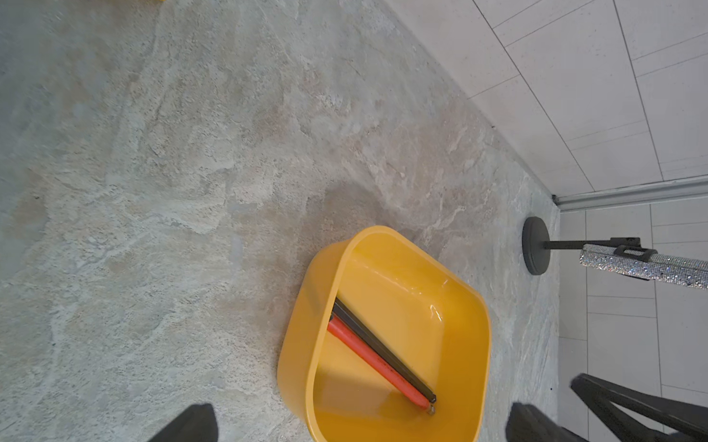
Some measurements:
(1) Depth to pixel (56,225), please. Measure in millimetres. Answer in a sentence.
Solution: In this image, the depth of pixel (56,225) is roughly 180 mm.
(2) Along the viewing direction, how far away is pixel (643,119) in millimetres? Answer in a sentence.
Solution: The z-distance from the camera to pixel (643,119) is 512 mm.
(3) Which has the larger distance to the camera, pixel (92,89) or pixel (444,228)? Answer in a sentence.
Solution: Comparing pixel (444,228) and pixel (92,89), the more distant object is pixel (444,228).
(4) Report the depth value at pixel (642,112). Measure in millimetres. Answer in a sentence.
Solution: The picture puts pixel (642,112) at a depth of 502 mm.
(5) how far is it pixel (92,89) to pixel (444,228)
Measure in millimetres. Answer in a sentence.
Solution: The direct distance between pixel (92,89) and pixel (444,228) works out to 376 mm.
